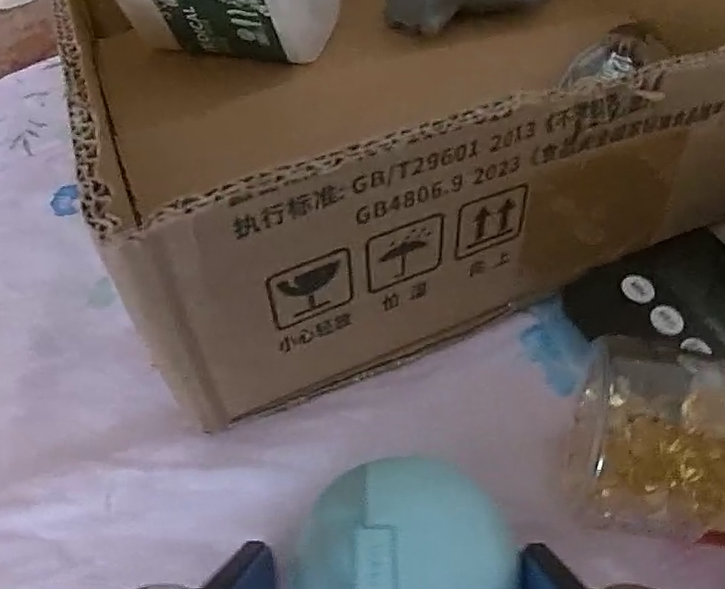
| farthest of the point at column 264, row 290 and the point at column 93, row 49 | the point at column 93, row 49 |
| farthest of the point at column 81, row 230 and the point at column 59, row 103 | the point at column 59, row 103 |
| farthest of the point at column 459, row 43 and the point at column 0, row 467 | the point at column 459, row 43 |
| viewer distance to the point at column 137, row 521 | 0.163m |
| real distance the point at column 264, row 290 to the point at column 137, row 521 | 0.070m |
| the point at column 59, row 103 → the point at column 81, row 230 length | 0.101m |
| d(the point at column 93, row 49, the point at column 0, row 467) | 0.215m |
